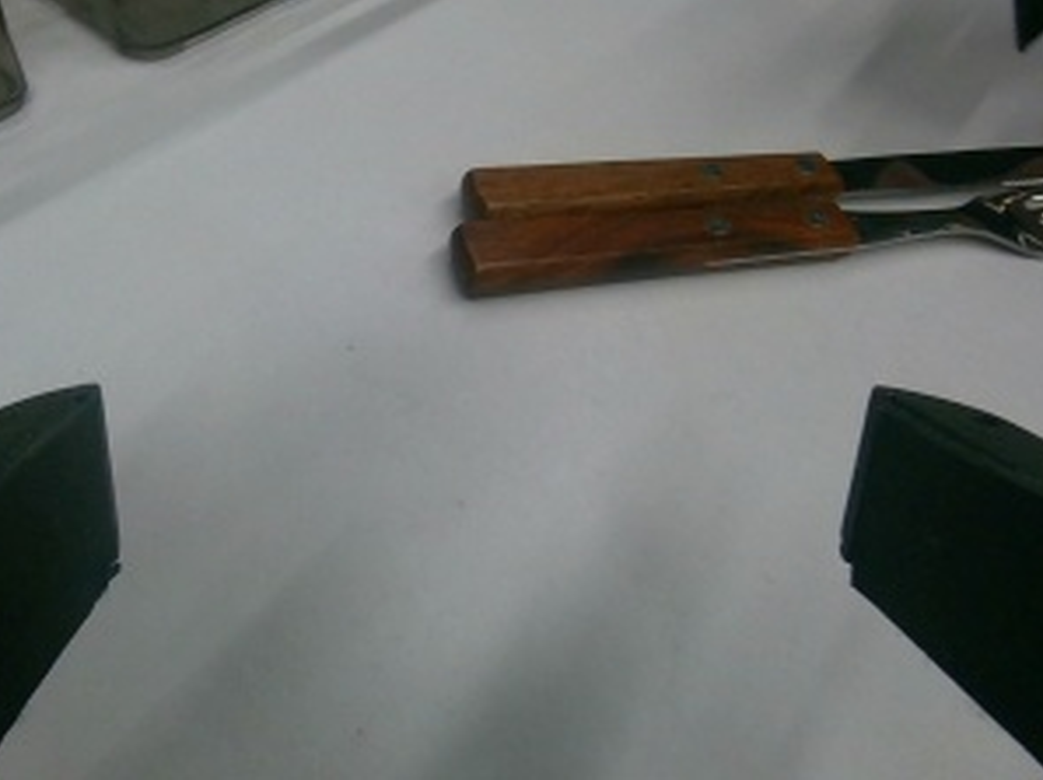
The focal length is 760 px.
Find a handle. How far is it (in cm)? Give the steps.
Location: (554, 250)
Edges: (653, 213), (657, 276)
Size in the image = √((657 − 653)² + (276 − 213)²) = 63 px
Actual size ≈ 1.5 cm
Depth = focal length × actual size ÷ size in the image = 760 × 1.5 ÷ 63 = 18.1 cm
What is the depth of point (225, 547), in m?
0.13
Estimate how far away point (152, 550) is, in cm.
12.9
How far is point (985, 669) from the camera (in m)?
0.07
